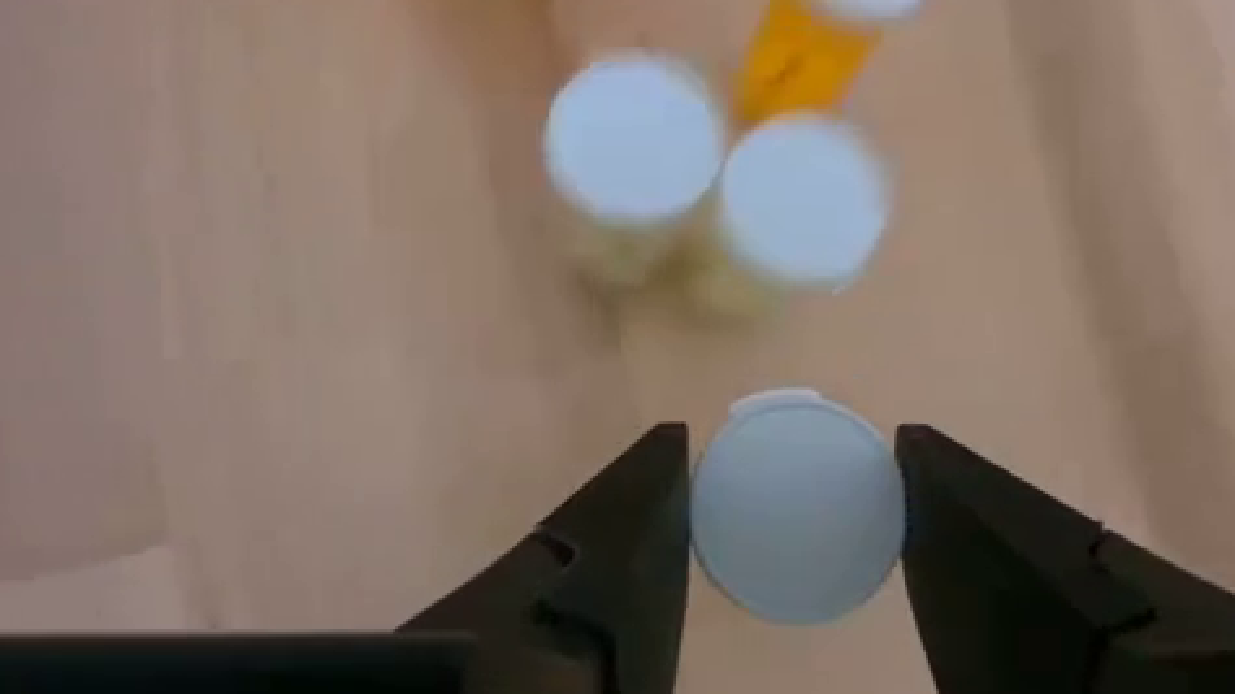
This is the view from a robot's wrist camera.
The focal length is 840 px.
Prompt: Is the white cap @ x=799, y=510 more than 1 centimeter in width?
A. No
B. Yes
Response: B. Yes

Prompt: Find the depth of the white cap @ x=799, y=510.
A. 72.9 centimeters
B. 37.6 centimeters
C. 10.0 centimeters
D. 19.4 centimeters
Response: C. 10.0 centimeters

